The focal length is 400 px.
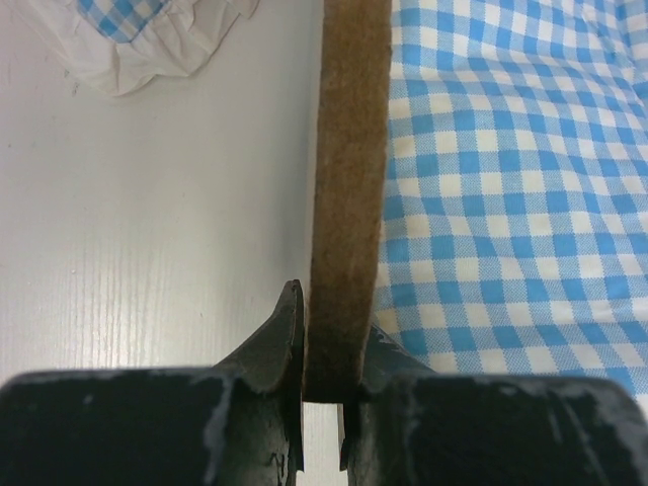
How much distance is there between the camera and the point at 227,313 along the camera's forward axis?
337 mm

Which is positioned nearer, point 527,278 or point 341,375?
point 341,375

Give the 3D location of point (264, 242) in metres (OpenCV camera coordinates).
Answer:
(-0.058, 0.000, 0.346)

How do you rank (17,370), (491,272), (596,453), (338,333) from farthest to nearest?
(17,370) → (491,272) → (338,333) → (596,453)

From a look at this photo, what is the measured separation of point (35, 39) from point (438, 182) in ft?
1.046

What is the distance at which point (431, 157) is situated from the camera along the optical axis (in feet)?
0.695

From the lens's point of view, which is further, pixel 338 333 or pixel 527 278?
pixel 527 278

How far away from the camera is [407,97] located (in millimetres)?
218

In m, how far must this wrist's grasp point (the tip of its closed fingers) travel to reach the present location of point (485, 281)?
0.104

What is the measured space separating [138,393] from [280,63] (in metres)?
0.361

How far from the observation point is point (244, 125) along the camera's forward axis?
1.118 ft

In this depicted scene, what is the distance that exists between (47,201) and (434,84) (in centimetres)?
29.3

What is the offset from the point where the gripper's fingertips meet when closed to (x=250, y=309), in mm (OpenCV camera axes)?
(-67, 39, 194)

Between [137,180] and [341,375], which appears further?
[137,180]

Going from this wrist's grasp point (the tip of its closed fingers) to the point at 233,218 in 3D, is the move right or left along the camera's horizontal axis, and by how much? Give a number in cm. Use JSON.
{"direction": "left", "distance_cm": 8.1}

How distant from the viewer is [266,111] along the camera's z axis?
0.346 metres

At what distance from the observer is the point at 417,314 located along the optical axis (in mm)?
196

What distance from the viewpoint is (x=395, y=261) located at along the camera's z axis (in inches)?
7.96

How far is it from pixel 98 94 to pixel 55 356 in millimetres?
208

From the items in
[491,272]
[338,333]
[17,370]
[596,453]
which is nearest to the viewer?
[596,453]

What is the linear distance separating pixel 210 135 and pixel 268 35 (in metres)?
0.104

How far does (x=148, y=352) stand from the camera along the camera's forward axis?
0.320 meters

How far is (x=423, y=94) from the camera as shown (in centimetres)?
22.0

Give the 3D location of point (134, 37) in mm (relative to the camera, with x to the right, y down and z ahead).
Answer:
(-147, -152, 292)

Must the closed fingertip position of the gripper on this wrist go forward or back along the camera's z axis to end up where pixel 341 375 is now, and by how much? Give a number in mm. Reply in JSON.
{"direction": "back", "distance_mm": 77}

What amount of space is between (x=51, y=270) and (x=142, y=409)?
1.099 ft

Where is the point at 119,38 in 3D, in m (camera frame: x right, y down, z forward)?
(-0.156, -0.150, 0.289)
